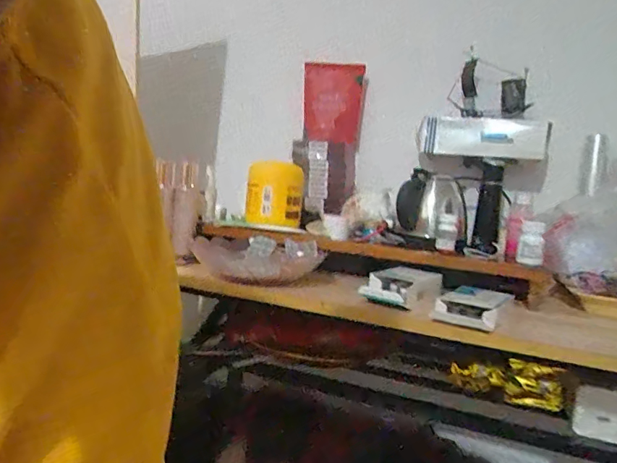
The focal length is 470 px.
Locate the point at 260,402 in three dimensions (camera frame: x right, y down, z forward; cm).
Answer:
(-9.8, 35.2, 96.6)

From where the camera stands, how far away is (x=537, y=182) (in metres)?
0.94

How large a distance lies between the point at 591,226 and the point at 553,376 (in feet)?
0.93

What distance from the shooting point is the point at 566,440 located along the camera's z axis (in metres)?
0.70

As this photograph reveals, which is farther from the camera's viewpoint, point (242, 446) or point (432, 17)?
point (432, 17)

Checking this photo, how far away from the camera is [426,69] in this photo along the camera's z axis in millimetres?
1045

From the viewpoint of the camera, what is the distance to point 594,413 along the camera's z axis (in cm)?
67.1

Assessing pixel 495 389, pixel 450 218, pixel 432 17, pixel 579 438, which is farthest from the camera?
pixel 432 17

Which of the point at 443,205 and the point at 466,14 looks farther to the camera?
the point at 466,14

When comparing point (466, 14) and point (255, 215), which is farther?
point (466, 14)

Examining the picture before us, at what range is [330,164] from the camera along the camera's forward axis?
110.6 centimetres

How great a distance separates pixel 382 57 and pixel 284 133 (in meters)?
0.29

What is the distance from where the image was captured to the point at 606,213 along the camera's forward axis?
2.685 feet

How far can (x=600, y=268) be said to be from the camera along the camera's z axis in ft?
2.53

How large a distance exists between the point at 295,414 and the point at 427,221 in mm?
468

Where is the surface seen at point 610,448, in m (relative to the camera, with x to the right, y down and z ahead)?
(0.423, 0.304, 0.656)

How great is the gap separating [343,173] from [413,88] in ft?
0.81

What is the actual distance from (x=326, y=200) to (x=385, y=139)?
19.5 cm

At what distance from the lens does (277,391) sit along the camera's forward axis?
3.163ft

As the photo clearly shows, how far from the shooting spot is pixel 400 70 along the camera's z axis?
1.07m

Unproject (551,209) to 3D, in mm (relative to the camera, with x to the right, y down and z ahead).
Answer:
(531, -48, 1021)

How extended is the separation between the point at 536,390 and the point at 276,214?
0.53 meters

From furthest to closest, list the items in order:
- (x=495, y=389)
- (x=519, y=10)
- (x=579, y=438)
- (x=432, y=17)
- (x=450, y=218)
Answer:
(x=432, y=17) > (x=519, y=10) > (x=450, y=218) > (x=495, y=389) > (x=579, y=438)
